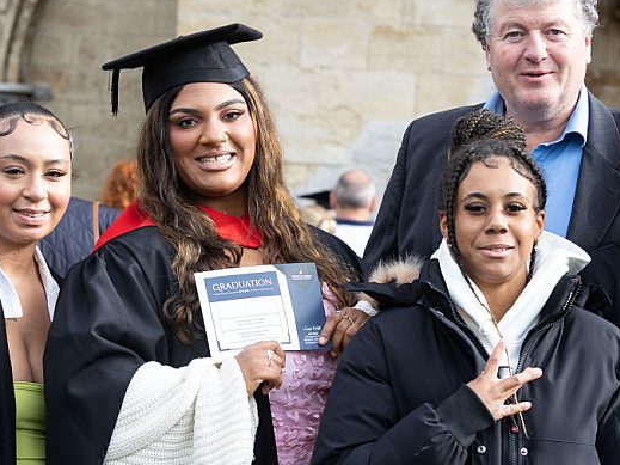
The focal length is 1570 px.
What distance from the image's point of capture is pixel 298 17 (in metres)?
8.24

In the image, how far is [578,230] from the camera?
11.8 feet

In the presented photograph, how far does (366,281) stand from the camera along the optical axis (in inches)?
137

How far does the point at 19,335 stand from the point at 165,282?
33 cm

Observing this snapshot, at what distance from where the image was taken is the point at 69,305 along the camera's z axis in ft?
10.5

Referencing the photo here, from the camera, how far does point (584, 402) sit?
3.01 meters

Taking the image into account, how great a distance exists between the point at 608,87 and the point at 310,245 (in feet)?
29.0

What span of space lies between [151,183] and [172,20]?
7272 mm

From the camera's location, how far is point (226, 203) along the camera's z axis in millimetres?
3501

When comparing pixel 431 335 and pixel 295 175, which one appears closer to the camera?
pixel 431 335

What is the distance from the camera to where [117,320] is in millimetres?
3150

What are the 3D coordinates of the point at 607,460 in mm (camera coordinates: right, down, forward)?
(573, 440, 3043)

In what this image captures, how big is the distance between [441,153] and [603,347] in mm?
838

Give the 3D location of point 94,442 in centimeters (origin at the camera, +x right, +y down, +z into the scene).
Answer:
(-43, 42, 309)

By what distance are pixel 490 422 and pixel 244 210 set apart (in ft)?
2.84

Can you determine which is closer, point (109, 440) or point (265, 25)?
point (109, 440)

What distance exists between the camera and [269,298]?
3.32 metres

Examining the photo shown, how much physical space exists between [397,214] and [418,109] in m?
4.46

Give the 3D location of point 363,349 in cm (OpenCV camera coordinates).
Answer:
(11, 23, 309)

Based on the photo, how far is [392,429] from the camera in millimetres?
2944
